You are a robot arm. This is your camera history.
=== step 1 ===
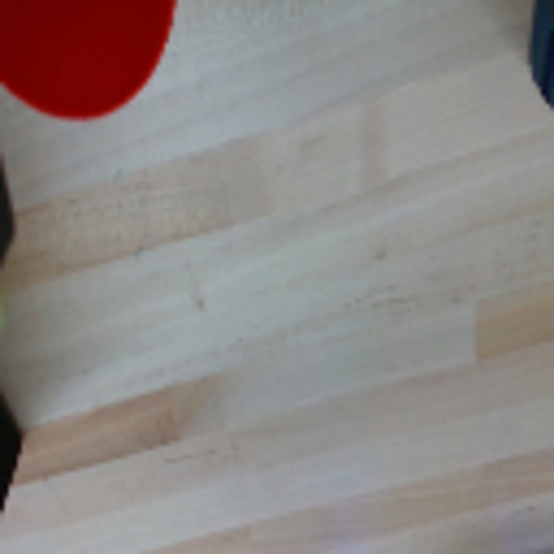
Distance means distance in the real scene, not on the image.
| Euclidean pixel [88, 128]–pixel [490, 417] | 28 cm |
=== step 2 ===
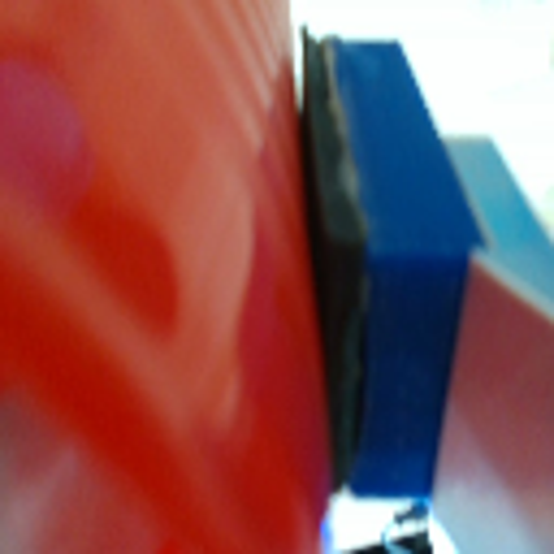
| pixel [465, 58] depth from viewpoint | 37 cm |
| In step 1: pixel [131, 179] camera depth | 28 cm |
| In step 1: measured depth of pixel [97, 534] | 39 cm |
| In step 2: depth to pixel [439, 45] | 36 cm |
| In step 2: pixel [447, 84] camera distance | 37 cm |
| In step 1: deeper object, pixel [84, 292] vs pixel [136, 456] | pixel [136, 456] |
